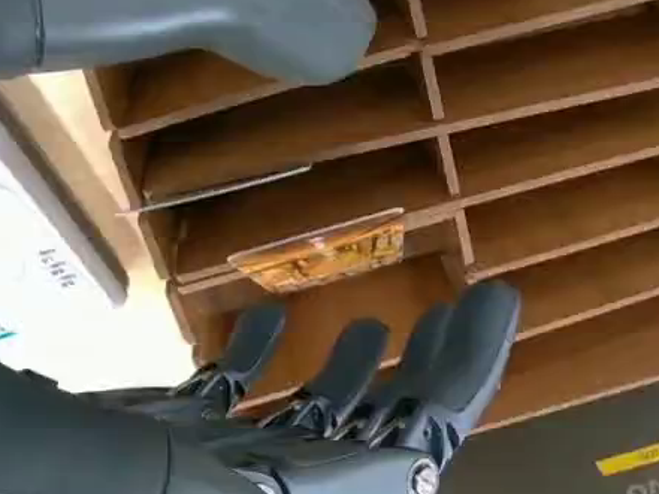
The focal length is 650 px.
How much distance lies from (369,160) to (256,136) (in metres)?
0.046

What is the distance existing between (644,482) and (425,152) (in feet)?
0.741

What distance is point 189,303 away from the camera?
0.788ft

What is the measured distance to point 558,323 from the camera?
0.766 ft

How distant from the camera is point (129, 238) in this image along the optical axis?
1.084 ft

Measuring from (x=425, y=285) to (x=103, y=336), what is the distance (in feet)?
0.652

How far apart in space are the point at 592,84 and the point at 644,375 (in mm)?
111

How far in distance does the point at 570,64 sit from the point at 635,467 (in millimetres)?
234

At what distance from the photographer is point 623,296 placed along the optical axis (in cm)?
23.4

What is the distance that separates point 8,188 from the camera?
277 millimetres

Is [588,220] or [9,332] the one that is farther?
[9,332]

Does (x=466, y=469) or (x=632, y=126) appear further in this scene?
(x=466, y=469)

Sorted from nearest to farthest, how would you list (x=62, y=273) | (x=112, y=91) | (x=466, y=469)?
(x=112, y=91)
(x=62, y=273)
(x=466, y=469)

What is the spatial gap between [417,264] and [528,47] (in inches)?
3.81

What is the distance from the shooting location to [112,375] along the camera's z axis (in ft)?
1.282

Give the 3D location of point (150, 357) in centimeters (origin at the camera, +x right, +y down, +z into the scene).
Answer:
(-10.5, 6.6, 38.5)

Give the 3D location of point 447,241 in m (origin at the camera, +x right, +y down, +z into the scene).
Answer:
(0.047, -0.002, 0.253)

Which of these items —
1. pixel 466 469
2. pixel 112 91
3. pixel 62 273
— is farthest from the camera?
pixel 466 469

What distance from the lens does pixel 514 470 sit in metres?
0.367

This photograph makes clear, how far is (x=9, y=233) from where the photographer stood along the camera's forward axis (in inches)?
11.45

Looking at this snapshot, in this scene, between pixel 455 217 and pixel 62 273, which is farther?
pixel 62 273

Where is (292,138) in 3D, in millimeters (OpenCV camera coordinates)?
(-12, -37, 227)

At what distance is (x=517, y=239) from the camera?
0.235 m
